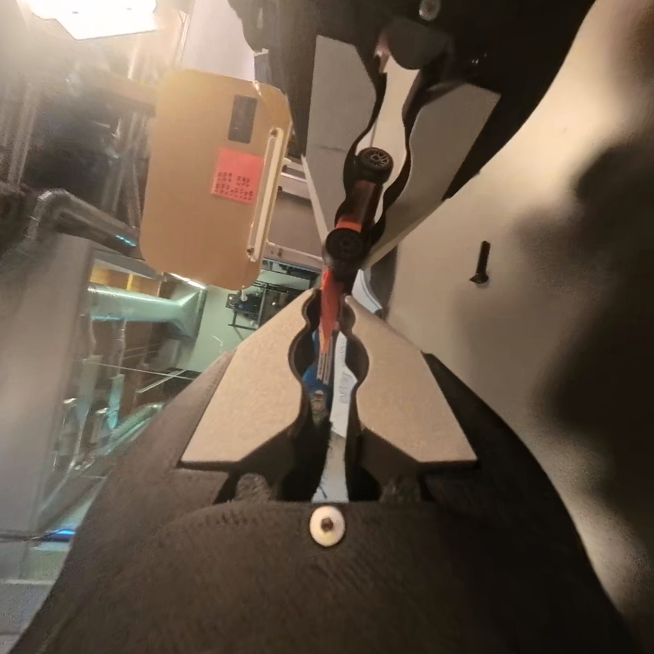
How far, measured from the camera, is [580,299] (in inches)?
4.11

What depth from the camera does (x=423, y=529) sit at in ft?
0.162

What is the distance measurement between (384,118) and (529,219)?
0.451 m

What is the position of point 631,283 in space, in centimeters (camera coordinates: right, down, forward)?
(9.6, -1.3, 9.0)

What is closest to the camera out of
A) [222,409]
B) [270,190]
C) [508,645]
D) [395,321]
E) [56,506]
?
[508,645]

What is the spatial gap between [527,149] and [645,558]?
6.59 inches

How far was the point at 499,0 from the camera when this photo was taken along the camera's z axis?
82 millimetres

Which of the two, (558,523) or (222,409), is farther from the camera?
(222,409)

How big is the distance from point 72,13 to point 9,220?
257.7 centimetres

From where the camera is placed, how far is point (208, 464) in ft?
0.209

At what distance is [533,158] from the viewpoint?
0.141 m

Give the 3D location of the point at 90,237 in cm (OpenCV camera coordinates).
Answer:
(-233.7, -88.7, 294.7)

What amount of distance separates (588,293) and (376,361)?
0.081 meters

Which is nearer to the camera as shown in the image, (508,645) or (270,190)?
(508,645)

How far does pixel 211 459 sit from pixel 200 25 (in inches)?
250.50

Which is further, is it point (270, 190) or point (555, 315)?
point (270, 190)

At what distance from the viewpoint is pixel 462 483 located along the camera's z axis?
0.197 ft

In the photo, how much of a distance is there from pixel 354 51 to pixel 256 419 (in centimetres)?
12.3

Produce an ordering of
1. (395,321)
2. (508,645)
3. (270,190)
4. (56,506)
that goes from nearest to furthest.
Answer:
(508,645) → (395,321) → (270,190) → (56,506)

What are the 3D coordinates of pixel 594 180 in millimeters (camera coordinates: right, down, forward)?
(101, -55, 109)

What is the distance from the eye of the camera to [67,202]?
2437 mm

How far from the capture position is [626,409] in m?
0.085

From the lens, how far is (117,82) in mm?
2498
